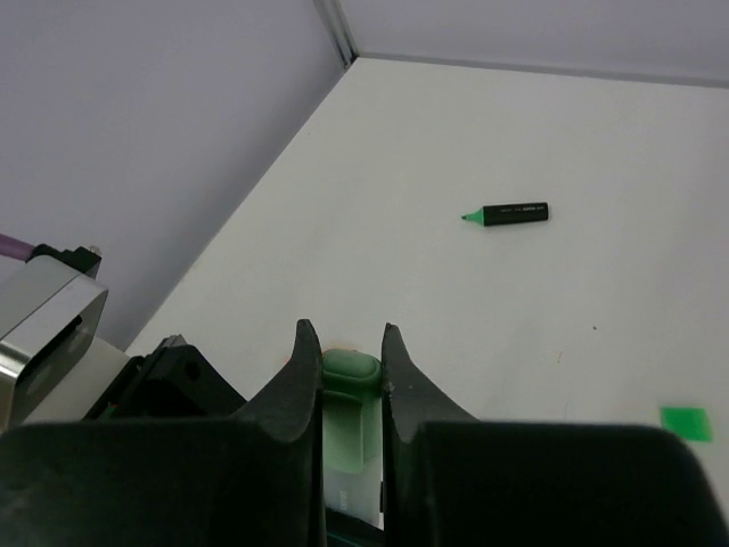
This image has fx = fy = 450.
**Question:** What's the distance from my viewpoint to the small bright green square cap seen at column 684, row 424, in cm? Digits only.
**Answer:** 3.4

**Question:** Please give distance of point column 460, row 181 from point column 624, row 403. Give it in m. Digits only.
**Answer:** 0.327

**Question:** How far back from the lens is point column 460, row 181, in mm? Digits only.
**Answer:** 592

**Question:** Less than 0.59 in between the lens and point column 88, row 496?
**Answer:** No.

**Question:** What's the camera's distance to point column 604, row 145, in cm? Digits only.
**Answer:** 54.8

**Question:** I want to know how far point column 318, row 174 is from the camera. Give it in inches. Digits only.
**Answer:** 27.3

